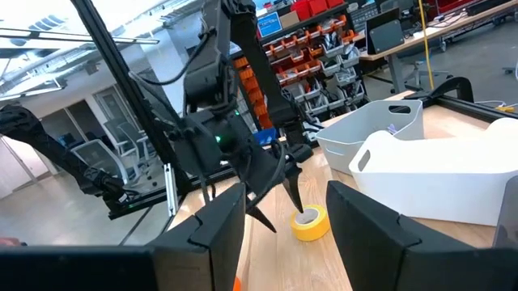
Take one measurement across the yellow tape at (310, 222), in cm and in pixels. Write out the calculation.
Physical span ≈ 5.9 cm
Opposite edges: (305, 206), (315, 239)
Span in pixels = √((315 − 305)² + (239 − 206)²) = 34 px
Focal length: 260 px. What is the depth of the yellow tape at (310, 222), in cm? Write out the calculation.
Depth = focal length × physical span / span in pixels = 260 × 5.9 / 34 = 45.1 cm
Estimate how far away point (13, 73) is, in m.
4.141
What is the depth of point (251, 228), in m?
0.500
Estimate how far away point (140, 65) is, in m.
4.913
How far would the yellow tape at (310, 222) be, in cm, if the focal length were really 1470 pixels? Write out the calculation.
Depth = focal length × physical span / span in pixels = 1470 × 5.9 / 34 = 255.1 cm
